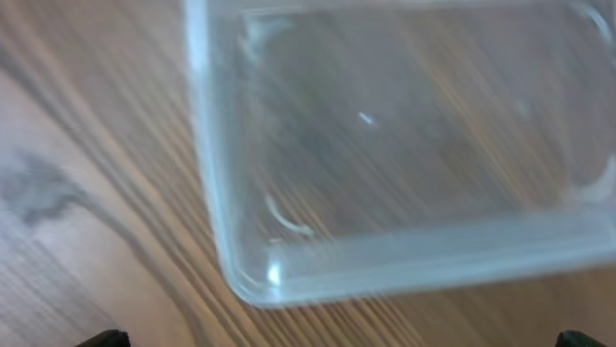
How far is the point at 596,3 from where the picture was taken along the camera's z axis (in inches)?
12.81

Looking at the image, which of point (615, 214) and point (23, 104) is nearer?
point (23, 104)

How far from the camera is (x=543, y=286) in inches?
12.64

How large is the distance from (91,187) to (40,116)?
5.5 centimetres

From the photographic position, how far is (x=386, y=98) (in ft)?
1.035

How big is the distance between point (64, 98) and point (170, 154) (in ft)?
0.247

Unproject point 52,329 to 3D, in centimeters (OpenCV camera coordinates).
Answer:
(-16.9, 10.4, 30.2)

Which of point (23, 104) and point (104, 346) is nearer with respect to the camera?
point (104, 346)

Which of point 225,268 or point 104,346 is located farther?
point 225,268

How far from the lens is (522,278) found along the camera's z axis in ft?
1.050

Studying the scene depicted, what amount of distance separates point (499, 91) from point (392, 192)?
0.364 feet

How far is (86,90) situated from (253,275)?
0.540ft

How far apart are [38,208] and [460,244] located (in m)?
0.290

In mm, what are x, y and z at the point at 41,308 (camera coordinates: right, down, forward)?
(-175, 89, 302)

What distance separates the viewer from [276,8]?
312 millimetres

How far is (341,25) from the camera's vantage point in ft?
1.031

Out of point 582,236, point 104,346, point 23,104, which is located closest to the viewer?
point 104,346

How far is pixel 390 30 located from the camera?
0.316 m

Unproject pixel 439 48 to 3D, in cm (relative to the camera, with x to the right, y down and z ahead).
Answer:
(9.6, -9.1, 31.8)

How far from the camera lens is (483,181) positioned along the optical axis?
1.047ft

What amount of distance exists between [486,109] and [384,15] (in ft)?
0.331

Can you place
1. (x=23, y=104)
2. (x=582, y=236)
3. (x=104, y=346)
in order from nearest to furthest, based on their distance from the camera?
(x=104, y=346), (x=23, y=104), (x=582, y=236)

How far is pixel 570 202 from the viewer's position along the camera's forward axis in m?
0.323
